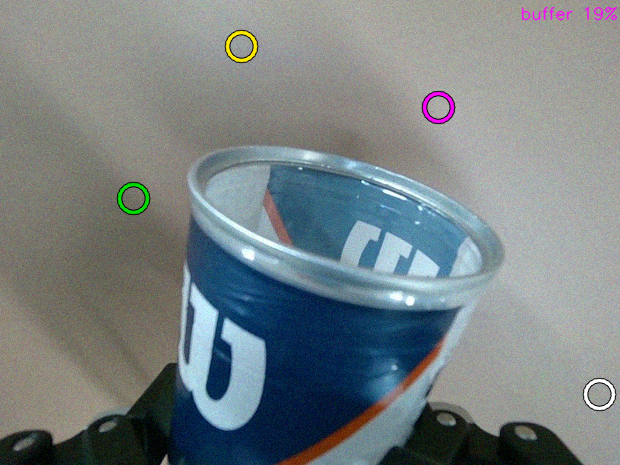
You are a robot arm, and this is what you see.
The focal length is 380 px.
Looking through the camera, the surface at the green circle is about 21.1 cm away.
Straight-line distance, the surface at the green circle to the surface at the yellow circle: 10.2 cm.
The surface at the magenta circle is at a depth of 17.3 cm.
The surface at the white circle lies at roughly 17.9 cm from the camera.
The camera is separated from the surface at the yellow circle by 18.6 cm.
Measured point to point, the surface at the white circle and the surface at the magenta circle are 15.8 cm apart.
